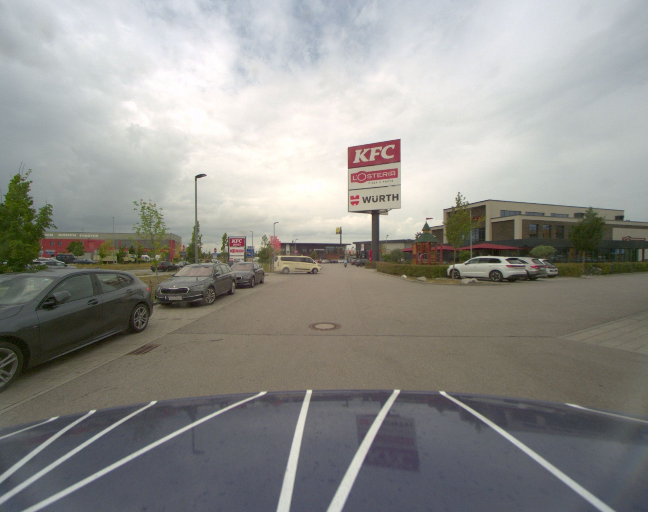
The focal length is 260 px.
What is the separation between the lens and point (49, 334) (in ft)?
11.3

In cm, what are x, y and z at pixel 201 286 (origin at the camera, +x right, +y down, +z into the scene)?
(-418, 103, 853)

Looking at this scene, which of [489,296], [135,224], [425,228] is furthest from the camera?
[425,228]

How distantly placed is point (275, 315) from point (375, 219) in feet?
120

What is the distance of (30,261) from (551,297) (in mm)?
19488

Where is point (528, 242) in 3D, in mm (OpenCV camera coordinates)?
(21127, -1363, 28316)

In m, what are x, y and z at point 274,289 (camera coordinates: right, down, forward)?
(-2.79, 1.88, 14.20)

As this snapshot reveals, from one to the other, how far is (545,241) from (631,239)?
25795 mm

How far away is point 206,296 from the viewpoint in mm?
8664

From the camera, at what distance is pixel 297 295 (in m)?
12.0

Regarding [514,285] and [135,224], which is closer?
[135,224]

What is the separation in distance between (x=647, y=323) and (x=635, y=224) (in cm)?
5169

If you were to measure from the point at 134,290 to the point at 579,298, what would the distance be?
1559 cm

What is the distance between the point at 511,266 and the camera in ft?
55.5

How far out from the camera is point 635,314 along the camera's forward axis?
799 cm

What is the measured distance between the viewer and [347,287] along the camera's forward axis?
15.1m

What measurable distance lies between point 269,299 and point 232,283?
6.53 ft

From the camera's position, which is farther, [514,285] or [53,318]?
[514,285]

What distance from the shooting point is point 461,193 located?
17.7 m

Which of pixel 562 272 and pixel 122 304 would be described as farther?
pixel 562 272

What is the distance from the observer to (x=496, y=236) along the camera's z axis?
36.1 metres

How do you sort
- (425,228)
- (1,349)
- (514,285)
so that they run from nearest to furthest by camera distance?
1. (1,349)
2. (514,285)
3. (425,228)

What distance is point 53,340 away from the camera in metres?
3.51
